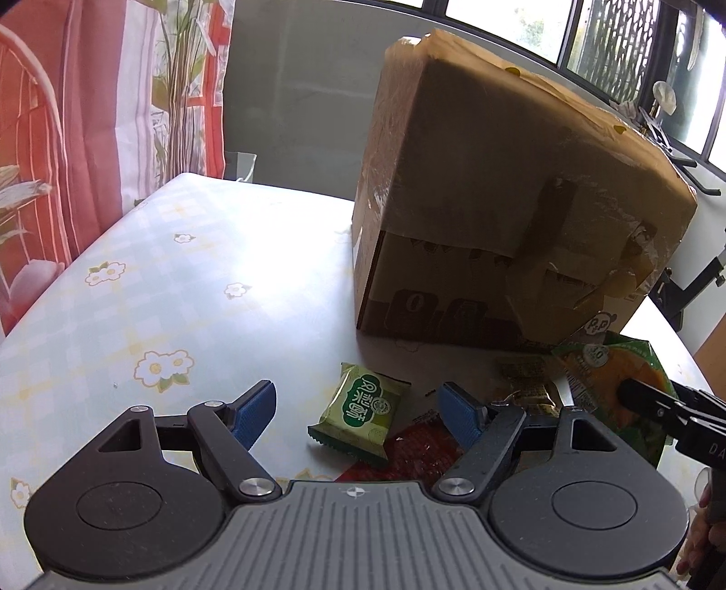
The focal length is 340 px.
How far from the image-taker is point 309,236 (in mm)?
389

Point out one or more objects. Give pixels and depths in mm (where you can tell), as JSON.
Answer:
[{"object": "red patterned curtain", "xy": [59, 114]}, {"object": "small green snack packet", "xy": [359, 409], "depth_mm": 205}, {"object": "red packet", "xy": [418, 454], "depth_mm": 200}, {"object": "brown wrapped snack", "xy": [527, 386], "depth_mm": 265}, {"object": "table", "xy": [182, 282], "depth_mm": 287}, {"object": "box", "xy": [499, 204], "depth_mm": 202}]

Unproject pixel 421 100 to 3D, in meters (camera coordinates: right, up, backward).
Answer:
(0.036, 0.115, -0.162)

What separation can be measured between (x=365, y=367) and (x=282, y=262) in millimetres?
149

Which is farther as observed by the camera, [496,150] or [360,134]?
[360,134]

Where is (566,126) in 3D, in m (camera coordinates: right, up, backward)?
(0.130, 0.111, -0.159)

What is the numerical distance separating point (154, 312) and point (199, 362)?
0.237ft

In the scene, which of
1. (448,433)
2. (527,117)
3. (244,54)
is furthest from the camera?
(244,54)

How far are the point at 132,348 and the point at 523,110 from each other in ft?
1.030

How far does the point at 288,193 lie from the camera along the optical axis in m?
0.480

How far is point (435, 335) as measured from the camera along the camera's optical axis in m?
0.281

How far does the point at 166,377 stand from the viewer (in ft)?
0.687

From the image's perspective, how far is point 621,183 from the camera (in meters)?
0.180

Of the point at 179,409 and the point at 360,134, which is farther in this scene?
the point at 360,134

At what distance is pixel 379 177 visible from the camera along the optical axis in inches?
9.28

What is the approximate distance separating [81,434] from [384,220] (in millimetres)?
250

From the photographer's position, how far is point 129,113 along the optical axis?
342 millimetres

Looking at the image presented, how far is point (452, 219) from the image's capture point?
0.211m
